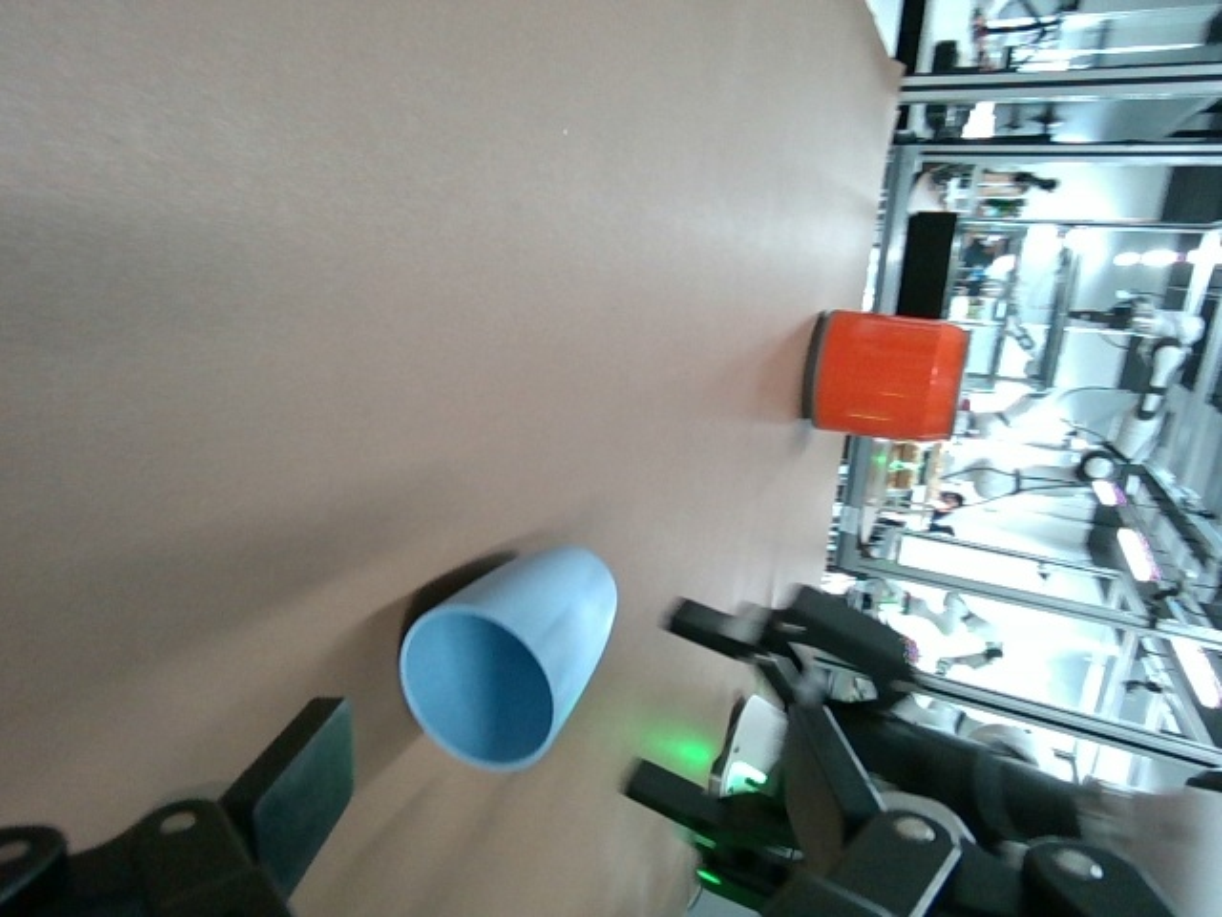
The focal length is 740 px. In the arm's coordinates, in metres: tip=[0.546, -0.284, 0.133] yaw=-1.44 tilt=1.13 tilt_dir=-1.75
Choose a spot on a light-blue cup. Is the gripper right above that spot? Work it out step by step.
Light-blue cup: pixel (499, 663)
Going straight down, the gripper lands at: (161, 603)
Gap right in the picture ≈ 0.136 m
Gap up in the picture ≈ -0.106 m
Picture right, in the arm's axes = (cos(yaw), sin(yaw)) = (cos(-1.44), sin(-1.44)) = (0.130, -0.991)
Picture up, in the arm's axes = (-sin(yaw), cos(yaw)) = (0.991, 0.130)
Move = gap right × picture right + gap up × picture up = 0.136 × (0.130, -0.991) + (-0.106) × (0.991, 0.130) = (-0.087, -0.149) m
Target = tip + move = (0.546, -0.284) + (-0.087, -0.149) = (0.459, -0.433) m
Distance to move = √((-0.087)² + (-0.149)²) = 0.173 m
Lined up (within 0.02 m)? 0.173 ≥ 0.02, so no
